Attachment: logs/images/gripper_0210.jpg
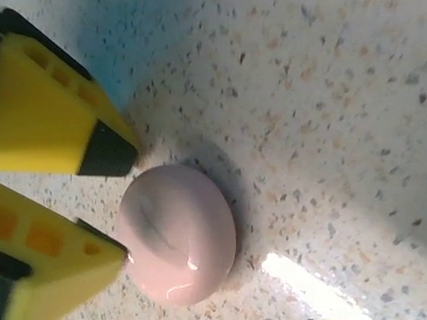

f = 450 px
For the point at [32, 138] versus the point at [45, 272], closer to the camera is the point at [45, 272].
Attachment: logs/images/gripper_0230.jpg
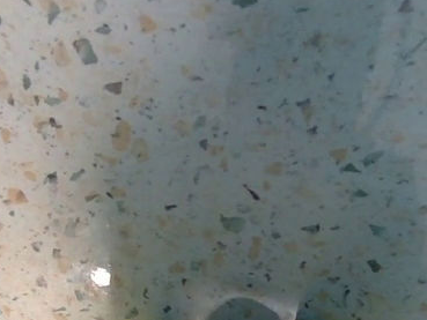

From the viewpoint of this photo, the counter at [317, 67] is 74 mm away.
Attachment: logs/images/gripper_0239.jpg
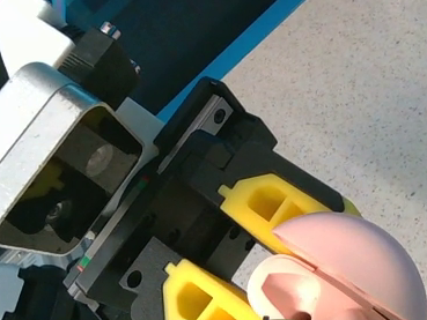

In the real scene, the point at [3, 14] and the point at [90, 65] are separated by 34 mm, point to point.
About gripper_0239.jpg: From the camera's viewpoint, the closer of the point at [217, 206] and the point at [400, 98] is the point at [217, 206].
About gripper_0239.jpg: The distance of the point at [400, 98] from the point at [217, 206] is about 452 mm.
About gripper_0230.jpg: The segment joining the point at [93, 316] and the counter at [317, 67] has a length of 68 mm.
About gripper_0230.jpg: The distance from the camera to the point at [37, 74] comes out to 81 mm.
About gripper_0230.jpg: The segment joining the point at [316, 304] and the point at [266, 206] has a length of 23 mm.
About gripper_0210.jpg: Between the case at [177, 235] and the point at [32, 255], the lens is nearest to the point at [32, 255].
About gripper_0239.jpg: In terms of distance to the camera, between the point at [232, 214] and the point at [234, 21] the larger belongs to the point at [234, 21].
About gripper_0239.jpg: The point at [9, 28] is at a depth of 130 mm.
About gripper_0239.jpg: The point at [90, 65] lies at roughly 120 mm from the camera.
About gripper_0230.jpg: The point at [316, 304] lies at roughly 87 mm from the camera.
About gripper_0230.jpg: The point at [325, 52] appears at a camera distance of 73 mm.
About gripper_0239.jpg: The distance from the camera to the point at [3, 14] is 130 mm.
